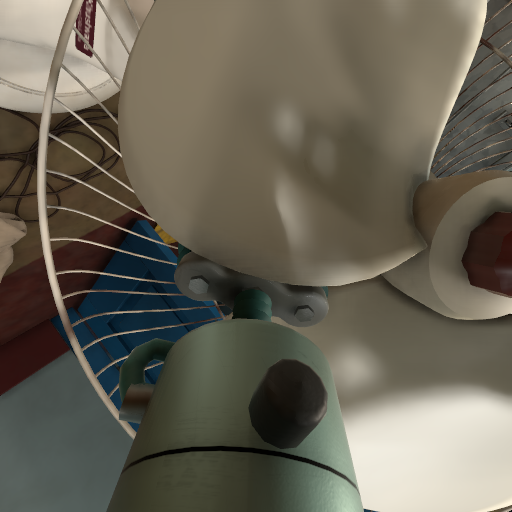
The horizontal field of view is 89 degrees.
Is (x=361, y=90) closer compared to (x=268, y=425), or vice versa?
(x=268, y=425)

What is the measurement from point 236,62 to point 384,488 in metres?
0.27

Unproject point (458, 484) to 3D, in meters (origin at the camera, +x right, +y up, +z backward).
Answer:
(0.130, -0.147, -0.165)

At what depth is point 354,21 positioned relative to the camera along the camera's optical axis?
0.418ft

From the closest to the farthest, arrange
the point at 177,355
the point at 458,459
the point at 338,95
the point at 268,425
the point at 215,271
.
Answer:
the point at 268,425, the point at 177,355, the point at 215,271, the point at 338,95, the point at 458,459

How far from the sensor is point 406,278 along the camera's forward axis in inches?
5.27

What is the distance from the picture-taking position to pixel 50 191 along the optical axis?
450 millimetres

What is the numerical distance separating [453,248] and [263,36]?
129mm

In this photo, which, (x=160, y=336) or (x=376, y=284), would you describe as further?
(x=160, y=336)

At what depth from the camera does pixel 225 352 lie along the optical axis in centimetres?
5.9

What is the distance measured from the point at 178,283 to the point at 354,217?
84 millimetres

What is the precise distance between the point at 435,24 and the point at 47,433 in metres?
1.04

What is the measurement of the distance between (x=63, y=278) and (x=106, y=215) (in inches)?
9.30

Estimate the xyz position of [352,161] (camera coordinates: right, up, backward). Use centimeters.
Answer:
(4.7, 4.6, -12.6)

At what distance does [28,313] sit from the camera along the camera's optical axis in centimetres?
69.7

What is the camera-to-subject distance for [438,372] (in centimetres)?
15.4

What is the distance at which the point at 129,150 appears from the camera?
0.10 meters

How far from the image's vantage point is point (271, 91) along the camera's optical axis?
117 mm

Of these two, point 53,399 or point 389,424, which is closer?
point 389,424

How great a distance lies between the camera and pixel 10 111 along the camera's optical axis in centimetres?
31.9

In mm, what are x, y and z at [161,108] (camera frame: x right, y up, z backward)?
(-39, 62, -107)

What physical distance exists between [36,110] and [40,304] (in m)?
0.59

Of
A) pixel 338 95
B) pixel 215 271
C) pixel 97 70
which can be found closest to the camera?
pixel 215 271
